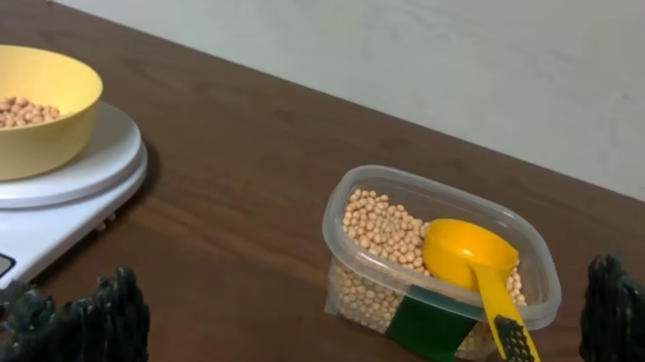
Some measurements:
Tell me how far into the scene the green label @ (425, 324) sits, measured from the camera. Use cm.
It's 27.7cm away.
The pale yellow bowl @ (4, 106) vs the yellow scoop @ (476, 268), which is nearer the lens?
Closer: the yellow scoop
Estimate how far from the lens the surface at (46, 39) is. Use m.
Roughly 0.565m.
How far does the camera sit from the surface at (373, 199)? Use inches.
Looks like 13.0in.
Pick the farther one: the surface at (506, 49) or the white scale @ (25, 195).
The surface at (506, 49) is further.
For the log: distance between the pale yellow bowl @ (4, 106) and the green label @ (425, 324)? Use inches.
Roughly 13.4in in a straight line.
